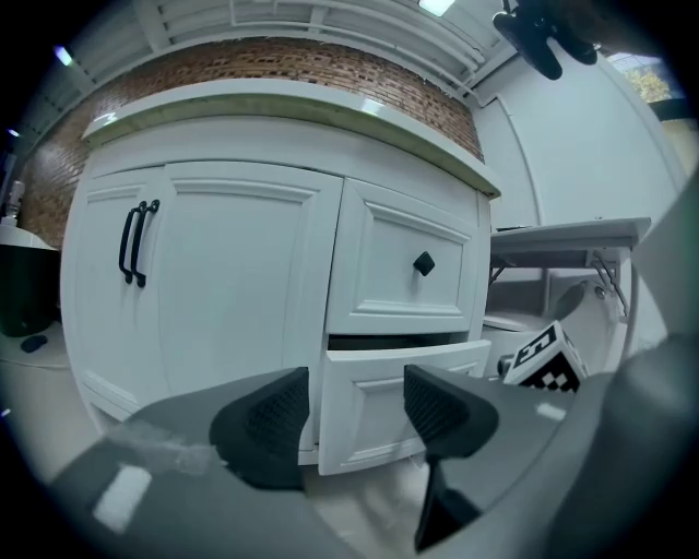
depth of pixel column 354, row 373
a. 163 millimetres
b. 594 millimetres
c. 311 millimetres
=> a.
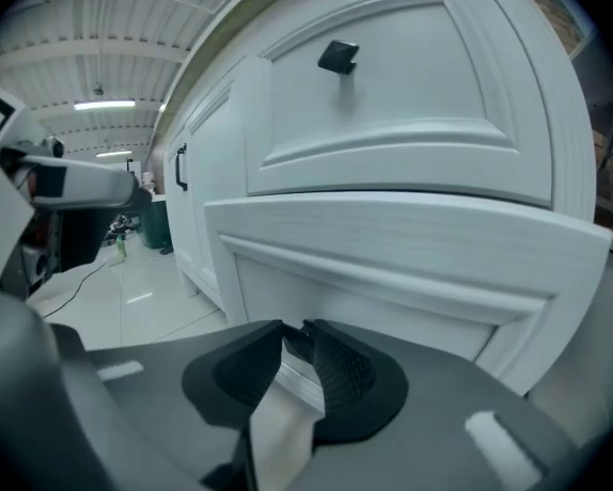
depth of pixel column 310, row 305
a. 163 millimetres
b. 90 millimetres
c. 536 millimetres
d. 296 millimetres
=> a.
